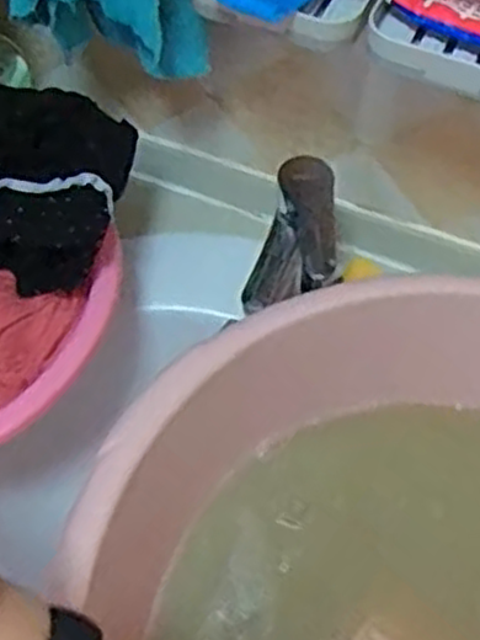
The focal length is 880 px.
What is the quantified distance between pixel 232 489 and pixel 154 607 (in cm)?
9.2

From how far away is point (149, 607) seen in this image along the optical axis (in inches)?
22.49

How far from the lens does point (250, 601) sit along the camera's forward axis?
58.7 centimetres

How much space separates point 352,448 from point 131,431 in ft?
0.610

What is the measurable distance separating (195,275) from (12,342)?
0.252 metres

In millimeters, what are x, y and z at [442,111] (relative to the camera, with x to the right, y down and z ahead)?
(162, -167, 697)

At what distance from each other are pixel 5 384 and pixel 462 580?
335mm

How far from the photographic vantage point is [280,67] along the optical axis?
2.426 feet

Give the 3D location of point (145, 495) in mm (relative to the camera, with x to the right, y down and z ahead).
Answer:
(-57, 101, 542)

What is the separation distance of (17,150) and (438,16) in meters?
0.330

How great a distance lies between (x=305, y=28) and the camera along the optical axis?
56.3 cm

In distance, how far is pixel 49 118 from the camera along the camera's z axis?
676 mm

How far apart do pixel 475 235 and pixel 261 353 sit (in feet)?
0.976

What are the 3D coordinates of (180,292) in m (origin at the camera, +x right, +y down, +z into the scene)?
(-0.058, -0.028, 0.858)

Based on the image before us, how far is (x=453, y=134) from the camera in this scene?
71.0 centimetres

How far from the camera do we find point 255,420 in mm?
612

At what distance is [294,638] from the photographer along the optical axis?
1.892 ft

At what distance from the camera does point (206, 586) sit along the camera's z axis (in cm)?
58.8
